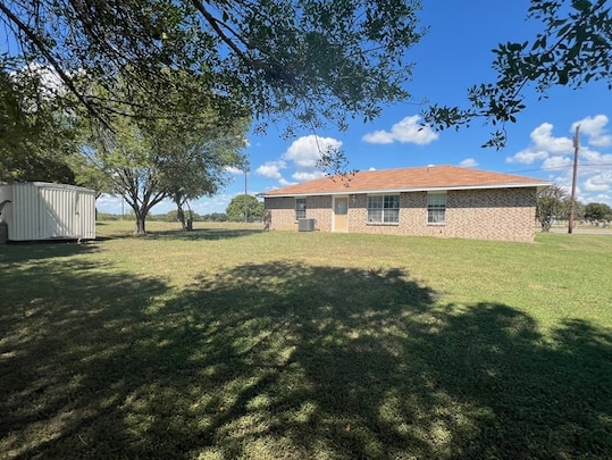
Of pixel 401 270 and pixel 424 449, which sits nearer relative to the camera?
pixel 424 449

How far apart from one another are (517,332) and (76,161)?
19047mm

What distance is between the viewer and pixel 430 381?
9.74 ft

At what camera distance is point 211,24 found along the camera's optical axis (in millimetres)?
2873

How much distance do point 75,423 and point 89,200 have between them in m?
14.9

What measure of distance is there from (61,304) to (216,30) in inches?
179

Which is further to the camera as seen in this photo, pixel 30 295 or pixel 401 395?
pixel 30 295

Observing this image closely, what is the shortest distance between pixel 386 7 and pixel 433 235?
15861mm

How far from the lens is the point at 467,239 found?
53.2 ft

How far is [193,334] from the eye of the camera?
4.00 meters

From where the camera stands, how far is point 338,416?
2443 millimetres

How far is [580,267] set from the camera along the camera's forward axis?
340 inches

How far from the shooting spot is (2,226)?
41.7 feet

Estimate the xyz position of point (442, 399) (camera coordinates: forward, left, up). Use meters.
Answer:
(2.69, -1.10, -1.37)

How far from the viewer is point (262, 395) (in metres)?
2.71

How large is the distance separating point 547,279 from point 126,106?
8396 mm

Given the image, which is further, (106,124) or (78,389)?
(106,124)

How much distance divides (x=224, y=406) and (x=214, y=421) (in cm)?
20

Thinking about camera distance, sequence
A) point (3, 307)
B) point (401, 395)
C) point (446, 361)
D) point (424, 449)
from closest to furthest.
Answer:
1. point (424, 449)
2. point (401, 395)
3. point (446, 361)
4. point (3, 307)

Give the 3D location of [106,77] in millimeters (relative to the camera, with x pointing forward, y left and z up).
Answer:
(3876, 2288, 1742)

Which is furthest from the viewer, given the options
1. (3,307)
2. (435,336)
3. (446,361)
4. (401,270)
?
(401,270)

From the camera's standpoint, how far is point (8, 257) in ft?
30.9

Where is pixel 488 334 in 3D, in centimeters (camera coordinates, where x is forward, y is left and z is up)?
(405, -222, -127)
